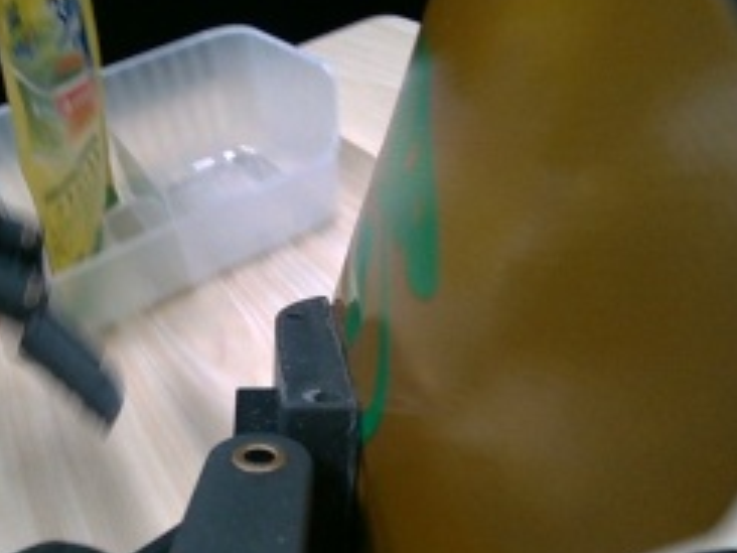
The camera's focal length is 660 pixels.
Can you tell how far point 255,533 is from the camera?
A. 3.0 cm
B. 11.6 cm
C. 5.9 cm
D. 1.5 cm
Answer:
C.
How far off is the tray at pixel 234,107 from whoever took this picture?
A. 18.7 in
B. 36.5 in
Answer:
A.
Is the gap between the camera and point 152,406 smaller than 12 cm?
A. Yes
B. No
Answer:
B.
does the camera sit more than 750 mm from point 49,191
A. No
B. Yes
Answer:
A.
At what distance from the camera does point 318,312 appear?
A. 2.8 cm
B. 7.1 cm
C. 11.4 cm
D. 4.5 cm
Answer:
C.
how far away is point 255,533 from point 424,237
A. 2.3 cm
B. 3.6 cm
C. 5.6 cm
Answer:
B.
